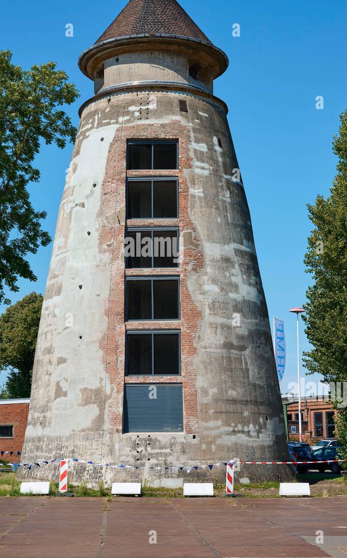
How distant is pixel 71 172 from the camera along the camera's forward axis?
33.7m

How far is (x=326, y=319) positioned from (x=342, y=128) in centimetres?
1170

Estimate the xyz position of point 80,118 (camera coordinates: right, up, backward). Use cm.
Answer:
(-450, 772, -3506)

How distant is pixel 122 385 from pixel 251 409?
5.35 meters

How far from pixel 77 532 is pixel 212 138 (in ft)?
68.6

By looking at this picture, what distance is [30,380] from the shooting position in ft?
225

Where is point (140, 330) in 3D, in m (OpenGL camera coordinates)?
(-1.32, -2.08, -29.52)

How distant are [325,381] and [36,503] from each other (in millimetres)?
14958

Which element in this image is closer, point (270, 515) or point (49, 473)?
point (270, 515)

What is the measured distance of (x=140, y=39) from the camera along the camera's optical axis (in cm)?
3227

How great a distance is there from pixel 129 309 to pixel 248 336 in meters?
6.86

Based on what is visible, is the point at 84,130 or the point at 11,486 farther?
the point at 84,130

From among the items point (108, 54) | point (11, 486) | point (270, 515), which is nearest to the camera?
point (270, 515)

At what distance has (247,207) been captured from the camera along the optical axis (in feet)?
111

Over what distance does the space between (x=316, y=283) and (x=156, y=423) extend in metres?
11.1

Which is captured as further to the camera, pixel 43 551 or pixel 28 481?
pixel 28 481

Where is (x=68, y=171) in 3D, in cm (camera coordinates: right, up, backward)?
(-493, 504, -3416)

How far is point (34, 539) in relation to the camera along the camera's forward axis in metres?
15.0

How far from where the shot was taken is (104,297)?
1181 inches

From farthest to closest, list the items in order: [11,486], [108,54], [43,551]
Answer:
[108,54], [11,486], [43,551]

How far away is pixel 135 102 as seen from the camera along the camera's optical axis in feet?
106

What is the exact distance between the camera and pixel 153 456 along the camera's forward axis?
27787 mm

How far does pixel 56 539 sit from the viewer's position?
14.9 meters
